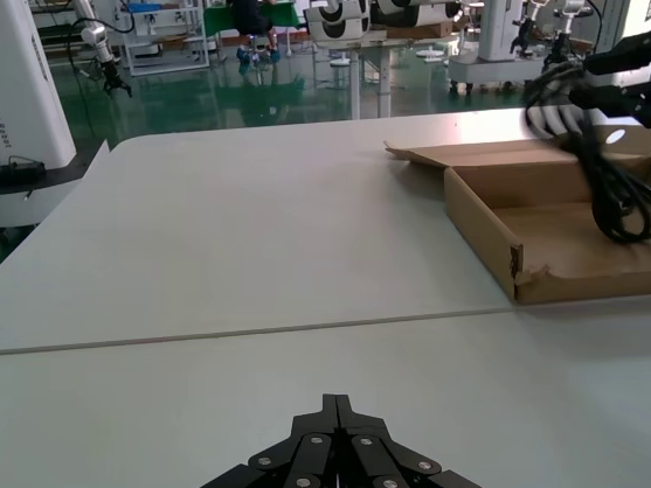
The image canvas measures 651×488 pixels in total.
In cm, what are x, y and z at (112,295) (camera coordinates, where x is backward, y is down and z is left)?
(-42.0, 4.8, 19.8)

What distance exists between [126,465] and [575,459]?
26.2 centimetres

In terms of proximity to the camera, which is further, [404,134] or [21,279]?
[404,134]

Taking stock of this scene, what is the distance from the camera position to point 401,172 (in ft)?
2.134

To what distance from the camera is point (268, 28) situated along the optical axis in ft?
14.234

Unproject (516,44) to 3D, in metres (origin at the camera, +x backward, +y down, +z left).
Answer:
(-3.382, -1.468, -1.402)

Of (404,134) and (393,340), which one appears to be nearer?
(393,340)

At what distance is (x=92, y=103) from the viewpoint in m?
3.930

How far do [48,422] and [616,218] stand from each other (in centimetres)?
50.8

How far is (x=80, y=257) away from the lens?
0.480 metres

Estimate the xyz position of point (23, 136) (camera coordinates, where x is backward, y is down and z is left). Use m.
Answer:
(-1.845, -0.451, 1.257)

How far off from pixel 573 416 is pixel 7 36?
6.926 ft

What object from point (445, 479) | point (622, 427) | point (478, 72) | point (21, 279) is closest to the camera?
point (445, 479)

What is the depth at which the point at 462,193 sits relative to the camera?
1.509ft

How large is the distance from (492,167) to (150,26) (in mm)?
5176

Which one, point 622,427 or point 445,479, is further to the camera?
point 622,427

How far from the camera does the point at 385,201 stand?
571 millimetres

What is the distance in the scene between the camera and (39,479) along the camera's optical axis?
26.4 centimetres

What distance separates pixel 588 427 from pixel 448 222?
0.879ft

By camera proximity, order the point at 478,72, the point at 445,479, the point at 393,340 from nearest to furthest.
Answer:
the point at 445,479 < the point at 393,340 < the point at 478,72

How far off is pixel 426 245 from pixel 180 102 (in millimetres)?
3957

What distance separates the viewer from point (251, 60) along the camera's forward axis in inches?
190.93

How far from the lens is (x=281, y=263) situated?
457mm
